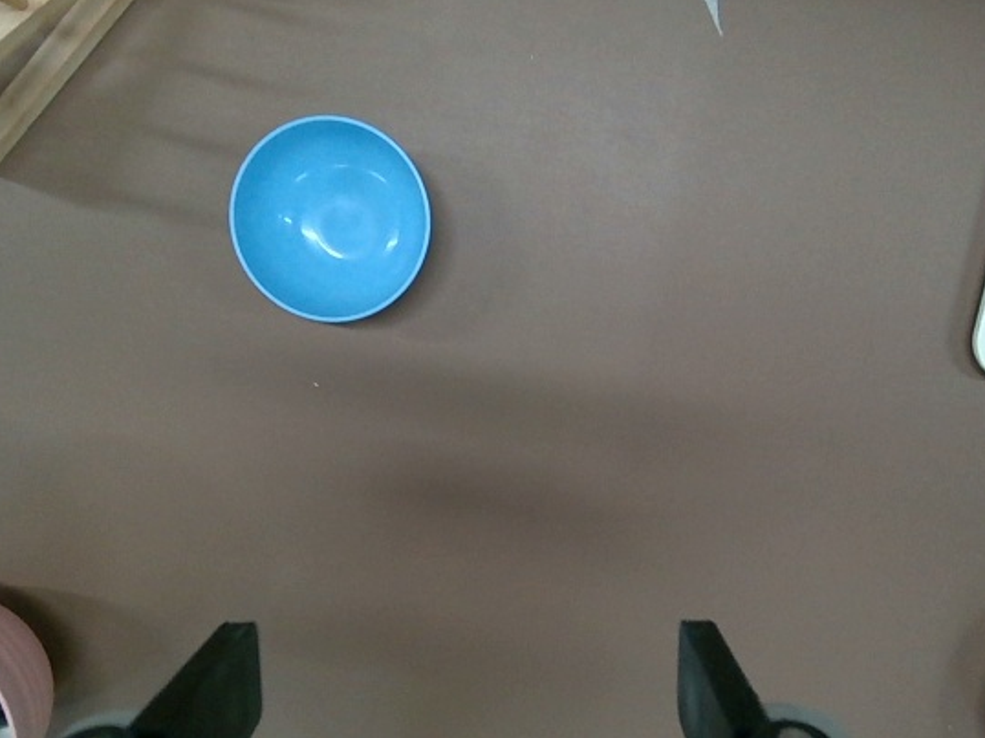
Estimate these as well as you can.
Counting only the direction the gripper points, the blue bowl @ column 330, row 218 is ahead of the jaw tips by 36 centimeters.
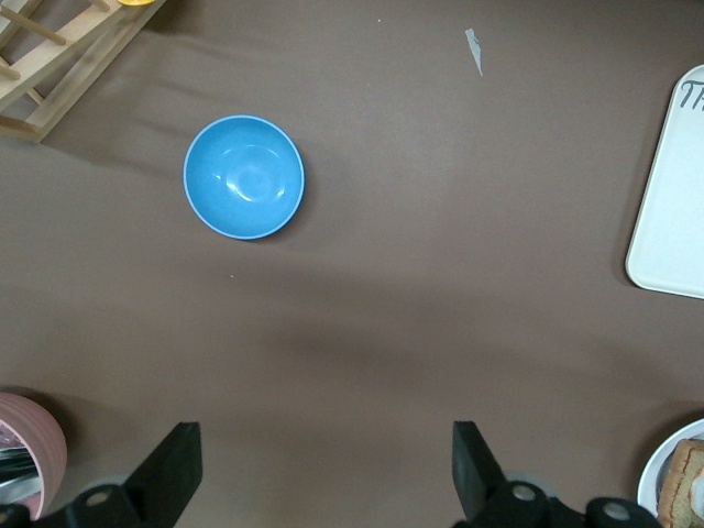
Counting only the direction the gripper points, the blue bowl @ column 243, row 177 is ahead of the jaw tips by 36 centimeters.
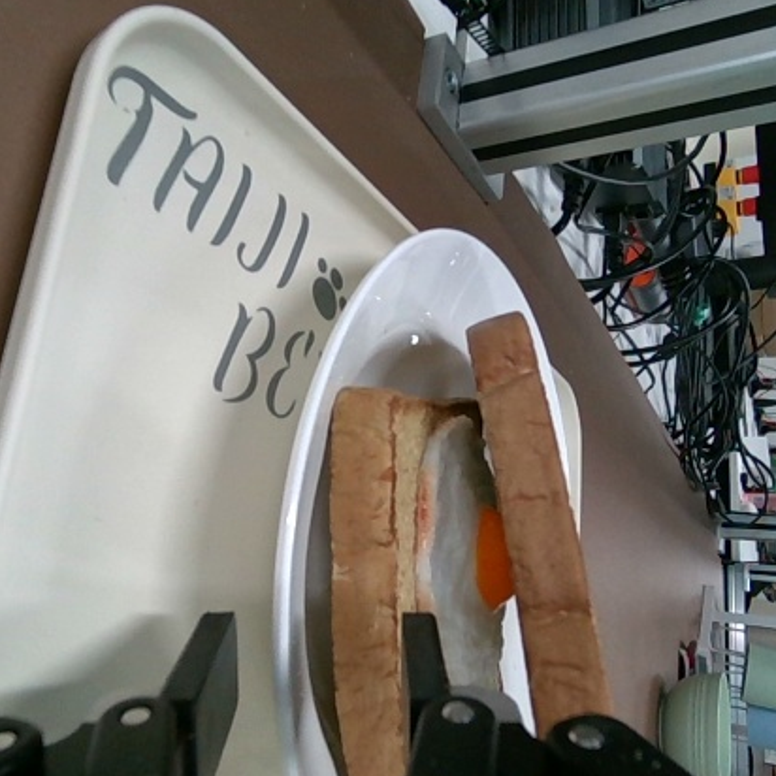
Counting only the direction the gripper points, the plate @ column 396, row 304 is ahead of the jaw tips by 5 centimeters.
